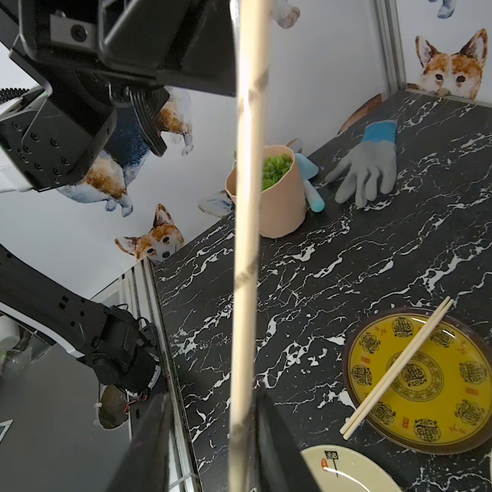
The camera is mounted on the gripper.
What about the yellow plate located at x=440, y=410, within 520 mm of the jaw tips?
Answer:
Yep.
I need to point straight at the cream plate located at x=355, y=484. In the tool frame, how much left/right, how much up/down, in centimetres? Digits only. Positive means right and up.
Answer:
(+14.0, -27.1)
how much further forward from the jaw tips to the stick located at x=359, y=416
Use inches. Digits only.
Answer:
6.4
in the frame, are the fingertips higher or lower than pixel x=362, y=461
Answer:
Higher.
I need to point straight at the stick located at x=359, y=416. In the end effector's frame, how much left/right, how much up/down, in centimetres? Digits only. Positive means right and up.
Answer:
(+15.3, -23.4)
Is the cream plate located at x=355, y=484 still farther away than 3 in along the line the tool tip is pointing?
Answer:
Yep.
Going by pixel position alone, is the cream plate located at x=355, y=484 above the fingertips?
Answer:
Nope.
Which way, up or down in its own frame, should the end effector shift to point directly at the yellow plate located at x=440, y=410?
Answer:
down
